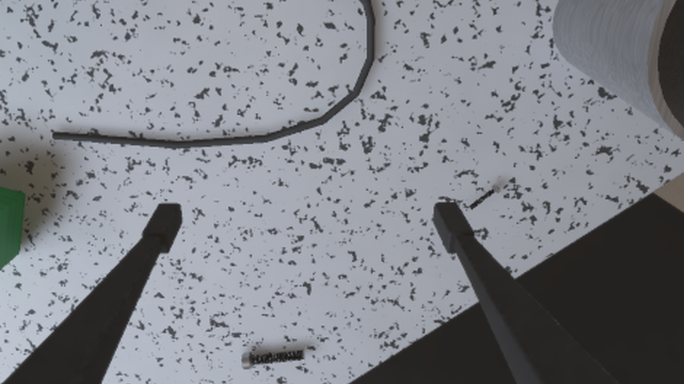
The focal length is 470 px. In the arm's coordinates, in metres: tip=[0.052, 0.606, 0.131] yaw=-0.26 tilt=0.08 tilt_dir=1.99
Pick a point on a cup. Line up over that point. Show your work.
Cup: at (629, 28)
Going straight down, the gripper lands at: (316, 115)
Gap right in the picture ≈ 0.105 m
Gap up in the picture ≈ 0.052 m
Picture right, in the arm's axes = (cos(yaw), sin(yaw)) = (cos(-0.26), sin(-0.26)) = (0.966, -0.257)
Picture up, in the arm's axes = (-sin(yaw), cos(yaw)) = (0.257, 0.966)
Move = gap right · picture right + gap up · picture up = 0.105 · (0.966, -0.257) + 0.052 · (0.257, 0.966) = (0.115, 0.023) m
New position = tip + move = (0.052, 0.606) + (0.115, 0.023) = (0.167, 0.629) m
Distance to move = √(0.115² + 0.023²) = 0.117 m
Lined up before moving (within 0.02 m)? 0.117 ≥ 0.02, so no
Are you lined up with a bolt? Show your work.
Bolt: at (486, 195)
Going straight down, the gripper lands at: (316, 115)
Gap right in the picture ≈ 0.092 m
Gap up in the picture ≈ -0.044 m
Picture right, in the arm's axes = (cos(yaw), sin(yaw)) = (cos(-0.26), sin(-0.26)) = (0.966, -0.257)
Picture up, in the arm's axes = (-sin(yaw), cos(yaw)) = (0.257, 0.966)
Move = gap right · picture right + gap up · picture up = 0.092 · (0.966, -0.257) + (-0.044) · (0.257, 0.966) = (0.078, -0.066) m
New position = tip + move = (0.052, 0.606) + (0.078, -0.066) = (0.130, 0.540) m
Distance to move = √(0.078² + (-0.066)²) = 0.102 m
Lined up (within 0.02 m)? 0.102 ≥ 0.02, so no
